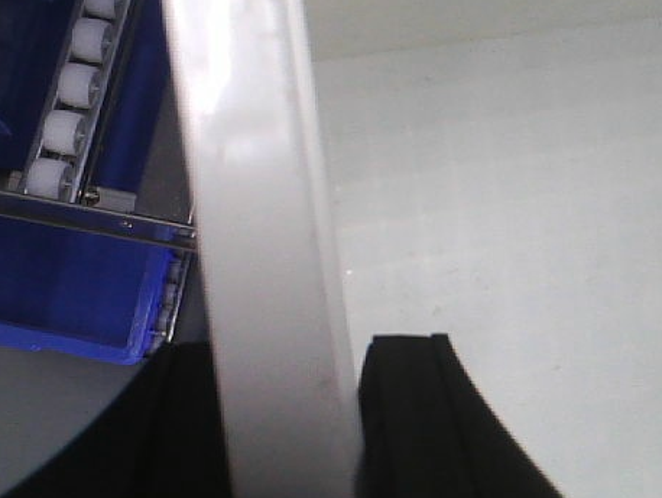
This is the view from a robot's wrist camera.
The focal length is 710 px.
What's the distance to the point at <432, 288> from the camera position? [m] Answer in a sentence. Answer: It's about 0.303 m away.
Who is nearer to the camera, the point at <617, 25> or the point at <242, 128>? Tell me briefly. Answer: Should be the point at <242, 128>.
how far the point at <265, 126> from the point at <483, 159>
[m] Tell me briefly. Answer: approx 0.246 m
